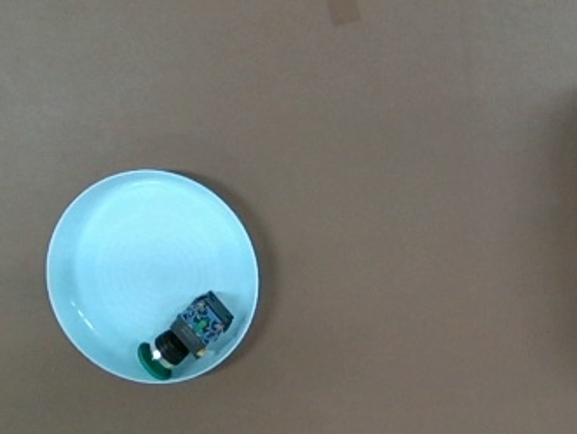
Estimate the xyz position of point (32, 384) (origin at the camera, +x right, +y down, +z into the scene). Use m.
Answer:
(-0.234, 0.153, 0.634)

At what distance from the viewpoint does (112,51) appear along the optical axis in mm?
580

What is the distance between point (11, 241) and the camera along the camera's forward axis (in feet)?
2.03

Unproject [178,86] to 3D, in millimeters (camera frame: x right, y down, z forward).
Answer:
(-93, -111, 576)

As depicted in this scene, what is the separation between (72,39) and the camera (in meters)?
0.58

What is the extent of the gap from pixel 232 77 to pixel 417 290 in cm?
23.7

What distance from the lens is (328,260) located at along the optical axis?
577 mm

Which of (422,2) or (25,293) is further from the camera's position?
(25,293)

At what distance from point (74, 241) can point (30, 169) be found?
7.4 centimetres

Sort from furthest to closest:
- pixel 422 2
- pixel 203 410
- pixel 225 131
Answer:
pixel 203 410
pixel 225 131
pixel 422 2

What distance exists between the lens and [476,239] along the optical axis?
55.6cm

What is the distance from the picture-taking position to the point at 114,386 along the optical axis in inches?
24.51

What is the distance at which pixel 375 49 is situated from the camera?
547 millimetres

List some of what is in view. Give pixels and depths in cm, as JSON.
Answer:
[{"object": "blue plate", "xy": [114, 262], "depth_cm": 60.3}]

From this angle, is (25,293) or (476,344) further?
(25,293)

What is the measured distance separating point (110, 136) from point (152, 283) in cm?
13.2

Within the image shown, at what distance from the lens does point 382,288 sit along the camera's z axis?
574 millimetres

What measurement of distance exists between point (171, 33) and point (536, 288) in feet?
1.22
